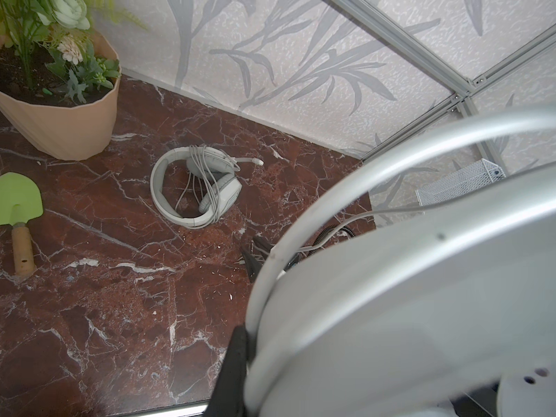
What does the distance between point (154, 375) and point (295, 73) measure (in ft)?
2.542

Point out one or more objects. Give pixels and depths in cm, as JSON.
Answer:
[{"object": "green toy shovel", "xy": [15, 202], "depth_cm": 38.0}, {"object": "greyish-white headphones", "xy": [193, 188], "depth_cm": 58.4}, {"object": "beige flower pot", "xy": [60, 119], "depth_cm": 33.0}]

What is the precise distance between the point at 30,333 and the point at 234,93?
0.710m

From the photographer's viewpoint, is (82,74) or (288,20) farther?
(288,20)

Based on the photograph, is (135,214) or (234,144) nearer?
(135,214)

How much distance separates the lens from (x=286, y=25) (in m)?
0.579

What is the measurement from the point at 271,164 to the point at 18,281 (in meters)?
0.632

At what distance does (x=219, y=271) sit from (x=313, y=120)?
60.6cm

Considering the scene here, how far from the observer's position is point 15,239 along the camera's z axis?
351mm

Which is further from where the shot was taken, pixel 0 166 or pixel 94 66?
pixel 0 166

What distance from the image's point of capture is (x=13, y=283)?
35.1cm

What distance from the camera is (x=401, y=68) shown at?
2.365ft

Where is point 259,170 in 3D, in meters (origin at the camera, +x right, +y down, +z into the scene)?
(-0.062, -0.110, 0.723)

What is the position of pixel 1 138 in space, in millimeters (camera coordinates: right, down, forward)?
(-539, -128, 402)

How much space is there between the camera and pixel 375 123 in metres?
0.917

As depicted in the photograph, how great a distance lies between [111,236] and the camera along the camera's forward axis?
45.1 centimetres

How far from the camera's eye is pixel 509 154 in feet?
2.330

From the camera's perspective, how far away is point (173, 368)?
438 millimetres
